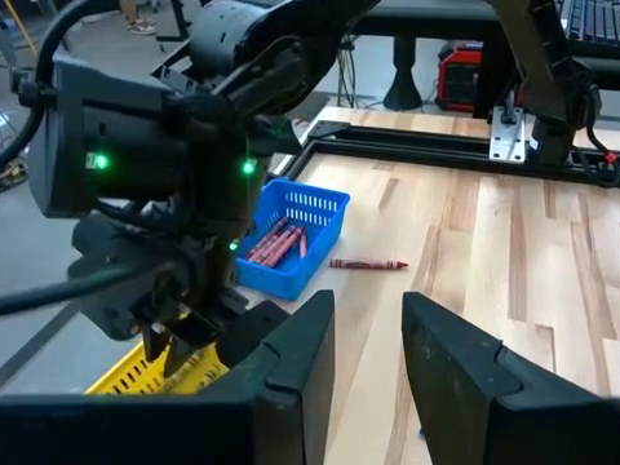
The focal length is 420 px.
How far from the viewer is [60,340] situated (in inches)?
60.84

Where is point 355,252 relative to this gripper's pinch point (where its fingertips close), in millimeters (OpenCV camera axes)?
(41, 5, 408)

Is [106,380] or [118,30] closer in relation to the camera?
[106,380]

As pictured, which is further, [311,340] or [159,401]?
[311,340]

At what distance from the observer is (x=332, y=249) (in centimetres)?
52.5

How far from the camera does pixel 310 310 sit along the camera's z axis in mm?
91

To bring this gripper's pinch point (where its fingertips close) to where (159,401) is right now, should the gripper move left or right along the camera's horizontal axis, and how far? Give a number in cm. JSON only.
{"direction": "left", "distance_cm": 2.9}

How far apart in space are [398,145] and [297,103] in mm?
454

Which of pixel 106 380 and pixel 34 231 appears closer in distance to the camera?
pixel 106 380

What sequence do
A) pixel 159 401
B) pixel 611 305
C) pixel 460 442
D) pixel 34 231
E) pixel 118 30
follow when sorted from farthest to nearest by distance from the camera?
pixel 118 30, pixel 34 231, pixel 611 305, pixel 460 442, pixel 159 401

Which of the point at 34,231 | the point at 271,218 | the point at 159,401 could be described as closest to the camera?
the point at 159,401

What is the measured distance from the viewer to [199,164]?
25.4 cm

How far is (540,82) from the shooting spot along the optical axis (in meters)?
0.490

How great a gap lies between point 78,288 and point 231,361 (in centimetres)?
10.1

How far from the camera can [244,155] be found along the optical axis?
0.844 ft

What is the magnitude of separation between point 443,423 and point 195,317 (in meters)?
0.244

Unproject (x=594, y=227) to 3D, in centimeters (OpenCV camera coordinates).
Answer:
(35.9, -0.6, 50.6)

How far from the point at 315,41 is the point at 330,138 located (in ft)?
1.529

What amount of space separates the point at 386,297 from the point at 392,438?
15.4cm

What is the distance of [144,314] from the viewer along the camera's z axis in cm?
24.1

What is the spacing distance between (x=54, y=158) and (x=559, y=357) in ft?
1.389

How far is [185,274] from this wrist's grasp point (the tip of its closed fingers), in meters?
0.177

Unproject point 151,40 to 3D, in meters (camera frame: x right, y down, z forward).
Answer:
(-1.617, -1.965, 4.367)

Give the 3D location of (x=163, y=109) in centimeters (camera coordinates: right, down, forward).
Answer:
(-7.7, -6.5, 22.5)

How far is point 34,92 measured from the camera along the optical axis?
203 mm

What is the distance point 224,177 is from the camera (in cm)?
25.8

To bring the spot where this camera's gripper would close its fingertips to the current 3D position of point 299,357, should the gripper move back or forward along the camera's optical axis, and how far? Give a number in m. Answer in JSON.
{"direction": "back", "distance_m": 0.039}
